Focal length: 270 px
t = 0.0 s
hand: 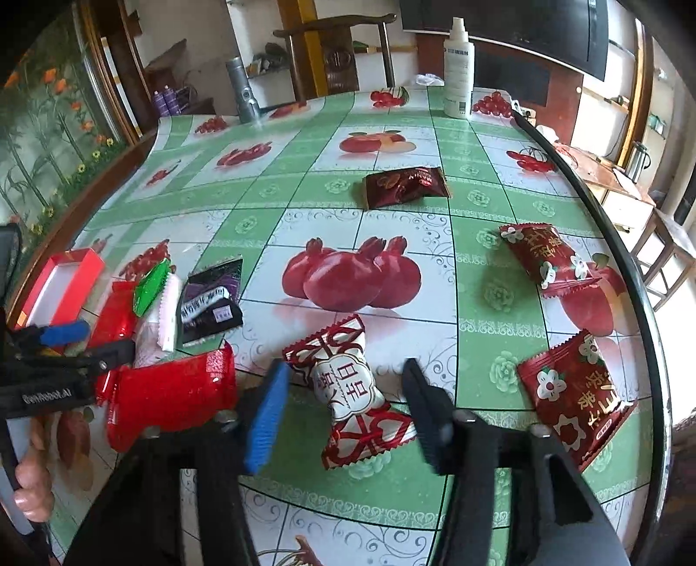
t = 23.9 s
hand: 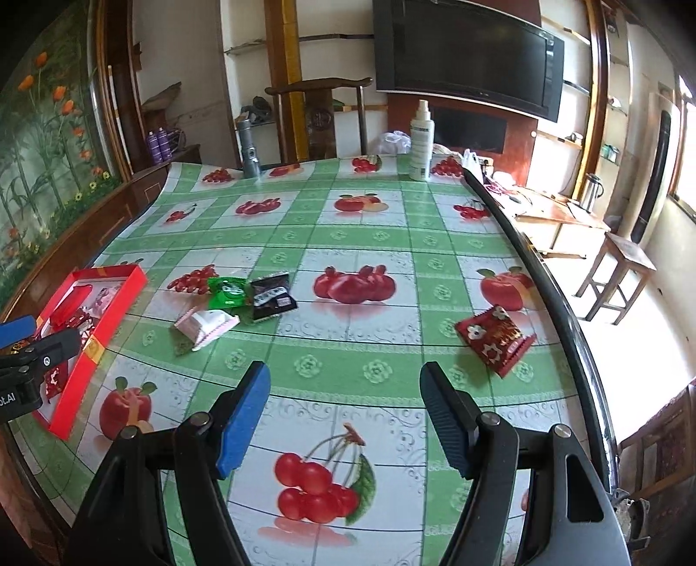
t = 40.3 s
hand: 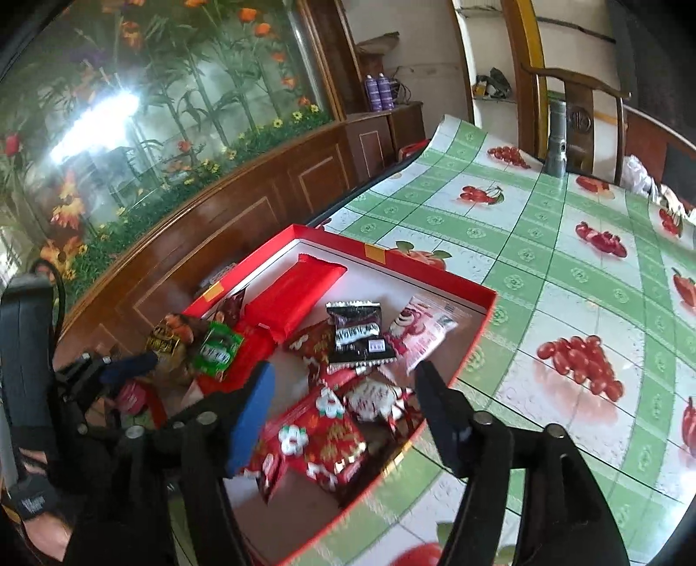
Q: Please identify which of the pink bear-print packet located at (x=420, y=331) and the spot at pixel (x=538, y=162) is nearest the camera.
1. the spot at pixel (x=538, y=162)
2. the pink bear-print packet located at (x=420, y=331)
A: 2
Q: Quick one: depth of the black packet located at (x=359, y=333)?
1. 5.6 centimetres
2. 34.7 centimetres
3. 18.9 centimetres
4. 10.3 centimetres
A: 3
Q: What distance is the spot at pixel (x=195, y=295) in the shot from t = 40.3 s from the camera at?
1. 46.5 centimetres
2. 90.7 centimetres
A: 2
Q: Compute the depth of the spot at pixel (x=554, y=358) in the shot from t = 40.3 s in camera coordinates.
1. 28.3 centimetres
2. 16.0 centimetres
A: 2
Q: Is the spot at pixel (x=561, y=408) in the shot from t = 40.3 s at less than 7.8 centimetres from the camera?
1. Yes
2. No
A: 2
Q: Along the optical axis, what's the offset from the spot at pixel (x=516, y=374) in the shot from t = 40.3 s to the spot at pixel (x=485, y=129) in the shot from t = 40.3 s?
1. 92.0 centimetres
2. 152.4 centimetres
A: 1
